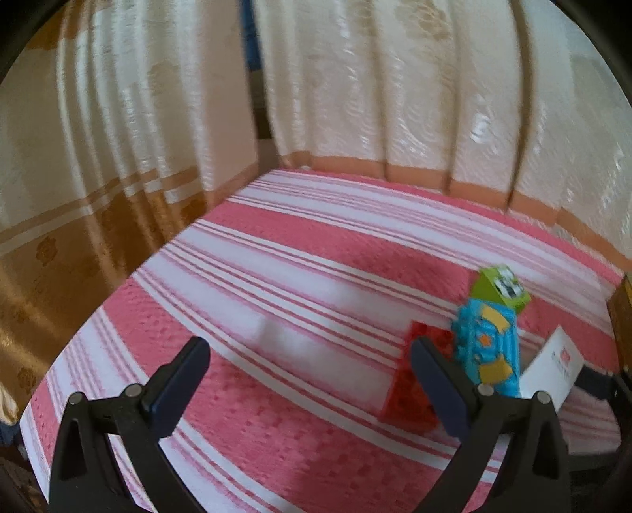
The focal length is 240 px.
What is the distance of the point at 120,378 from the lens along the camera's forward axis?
0.135m

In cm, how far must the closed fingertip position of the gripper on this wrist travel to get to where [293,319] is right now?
4.3

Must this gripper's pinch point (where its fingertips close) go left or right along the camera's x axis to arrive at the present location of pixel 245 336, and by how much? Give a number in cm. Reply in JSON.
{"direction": "left", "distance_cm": 4.5}

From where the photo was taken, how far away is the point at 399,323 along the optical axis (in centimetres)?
16.1

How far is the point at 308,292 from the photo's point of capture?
0.191 metres

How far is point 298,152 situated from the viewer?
0.382m

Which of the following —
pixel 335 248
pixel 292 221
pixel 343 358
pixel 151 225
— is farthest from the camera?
pixel 151 225

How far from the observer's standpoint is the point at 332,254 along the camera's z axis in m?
0.222

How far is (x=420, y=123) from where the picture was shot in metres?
0.253

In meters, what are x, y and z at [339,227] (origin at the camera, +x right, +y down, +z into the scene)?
(0.033, -0.045, 0.253)

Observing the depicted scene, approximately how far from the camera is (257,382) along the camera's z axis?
13.8 centimetres

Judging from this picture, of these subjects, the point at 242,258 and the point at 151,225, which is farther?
the point at 151,225

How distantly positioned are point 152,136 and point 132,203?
0.371 metres

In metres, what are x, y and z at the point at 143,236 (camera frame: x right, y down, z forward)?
(-0.626, -0.127, 0.750)

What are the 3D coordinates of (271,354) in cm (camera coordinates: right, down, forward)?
(-2.5, 5.6, 15.3)

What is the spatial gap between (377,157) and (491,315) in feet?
0.918

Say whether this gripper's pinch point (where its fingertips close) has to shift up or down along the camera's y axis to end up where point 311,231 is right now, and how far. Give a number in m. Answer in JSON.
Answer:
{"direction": "up", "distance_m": 0.076}

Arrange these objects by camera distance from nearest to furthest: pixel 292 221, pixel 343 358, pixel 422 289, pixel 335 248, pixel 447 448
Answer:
pixel 447 448, pixel 343 358, pixel 422 289, pixel 335 248, pixel 292 221

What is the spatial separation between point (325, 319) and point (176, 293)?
0.461 feet

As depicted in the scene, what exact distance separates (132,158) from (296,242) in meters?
0.701

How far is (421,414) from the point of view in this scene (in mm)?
96

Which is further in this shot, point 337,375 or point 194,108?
point 194,108

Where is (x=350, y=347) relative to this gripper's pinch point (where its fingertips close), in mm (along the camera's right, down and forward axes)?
(27, 16, 21)

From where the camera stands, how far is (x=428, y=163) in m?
0.286

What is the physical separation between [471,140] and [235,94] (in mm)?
334

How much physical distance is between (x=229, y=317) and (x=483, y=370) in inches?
6.93

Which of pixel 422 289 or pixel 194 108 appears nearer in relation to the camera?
pixel 422 289
